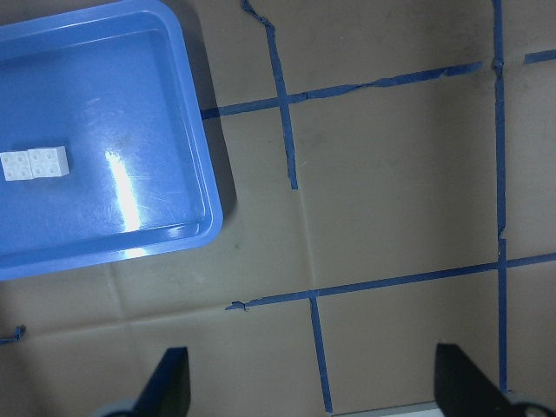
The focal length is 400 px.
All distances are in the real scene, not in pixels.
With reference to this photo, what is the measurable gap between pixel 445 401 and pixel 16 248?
1.721ft

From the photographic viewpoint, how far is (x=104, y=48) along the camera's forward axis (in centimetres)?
43.1

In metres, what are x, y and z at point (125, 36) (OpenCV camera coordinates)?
(-0.169, -0.181, 0.428)

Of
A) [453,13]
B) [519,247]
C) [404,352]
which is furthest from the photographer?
[404,352]

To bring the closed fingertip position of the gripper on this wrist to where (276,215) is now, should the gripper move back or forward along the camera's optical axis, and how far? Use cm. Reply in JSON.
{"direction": "forward", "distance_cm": 32.2}

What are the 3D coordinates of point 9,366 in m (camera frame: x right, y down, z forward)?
(-0.369, 0.217, 0.538)

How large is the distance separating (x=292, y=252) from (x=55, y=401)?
1.298 feet

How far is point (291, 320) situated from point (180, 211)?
0.650ft

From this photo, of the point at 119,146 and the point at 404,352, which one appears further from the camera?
the point at 404,352

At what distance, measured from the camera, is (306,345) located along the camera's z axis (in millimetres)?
529

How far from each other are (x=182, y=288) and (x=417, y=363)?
1.070 feet

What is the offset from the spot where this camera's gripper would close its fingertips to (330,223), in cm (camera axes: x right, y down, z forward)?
(4.6, -3.8, 32.5)

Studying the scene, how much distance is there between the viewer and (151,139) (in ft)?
1.499

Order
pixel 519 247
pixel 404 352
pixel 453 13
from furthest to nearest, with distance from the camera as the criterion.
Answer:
1. pixel 404 352
2. pixel 519 247
3. pixel 453 13

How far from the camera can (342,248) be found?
1.618 ft

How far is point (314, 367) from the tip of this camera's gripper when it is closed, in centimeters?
41.1

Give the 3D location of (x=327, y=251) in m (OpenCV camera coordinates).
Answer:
(0.055, 0.056, 0.495)

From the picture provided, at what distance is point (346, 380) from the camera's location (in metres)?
0.545

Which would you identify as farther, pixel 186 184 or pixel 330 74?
pixel 186 184

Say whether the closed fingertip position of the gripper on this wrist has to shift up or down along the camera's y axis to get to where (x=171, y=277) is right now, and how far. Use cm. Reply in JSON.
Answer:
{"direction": "down", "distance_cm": 3.0}

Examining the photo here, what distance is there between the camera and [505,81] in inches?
17.40

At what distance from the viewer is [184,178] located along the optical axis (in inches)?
18.46

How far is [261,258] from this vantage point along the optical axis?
49.6 cm

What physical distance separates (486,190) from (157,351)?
0.462m

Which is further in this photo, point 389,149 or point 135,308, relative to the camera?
point 135,308

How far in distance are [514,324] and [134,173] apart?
0.517 m

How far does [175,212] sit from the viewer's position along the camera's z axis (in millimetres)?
480
